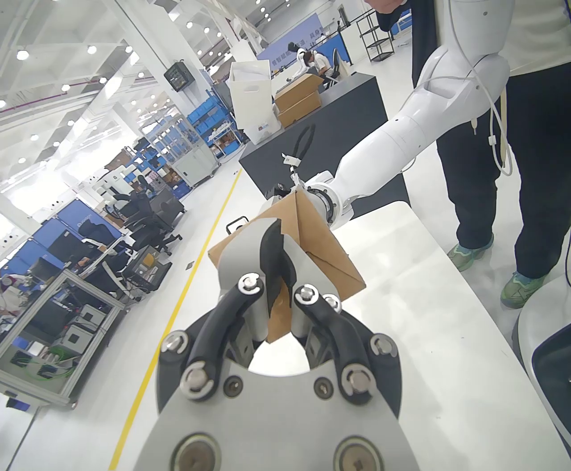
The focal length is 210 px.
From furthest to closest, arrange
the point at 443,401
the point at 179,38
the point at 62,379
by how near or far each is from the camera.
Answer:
1. the point at 179,38
2. the point at 62,379
3. the point at 443,401

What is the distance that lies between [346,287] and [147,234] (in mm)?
4054

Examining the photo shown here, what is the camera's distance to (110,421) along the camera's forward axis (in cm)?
153.2

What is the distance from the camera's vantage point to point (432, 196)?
142.3 centimetres

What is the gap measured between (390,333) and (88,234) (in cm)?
415.3

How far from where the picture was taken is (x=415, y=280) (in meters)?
0.438

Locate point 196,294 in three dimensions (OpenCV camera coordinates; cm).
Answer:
(-83.2, 56.8, 214.4)

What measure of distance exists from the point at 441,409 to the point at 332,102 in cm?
107.5

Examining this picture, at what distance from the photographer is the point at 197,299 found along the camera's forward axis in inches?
81.48

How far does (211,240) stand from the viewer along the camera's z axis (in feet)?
9.505

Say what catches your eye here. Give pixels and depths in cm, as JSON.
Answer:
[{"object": "carton", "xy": [321, 241], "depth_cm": 14.9}]

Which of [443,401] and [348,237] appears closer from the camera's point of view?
[443,401]

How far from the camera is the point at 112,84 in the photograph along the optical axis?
597.6cm

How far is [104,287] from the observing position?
268.5 centimetres

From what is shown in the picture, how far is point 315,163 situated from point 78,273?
312.7 centimetres

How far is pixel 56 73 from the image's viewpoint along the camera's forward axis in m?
5.047

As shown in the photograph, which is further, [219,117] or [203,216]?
[219,117]

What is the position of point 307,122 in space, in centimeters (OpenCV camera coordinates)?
(13.7, -54.8, 99.5)
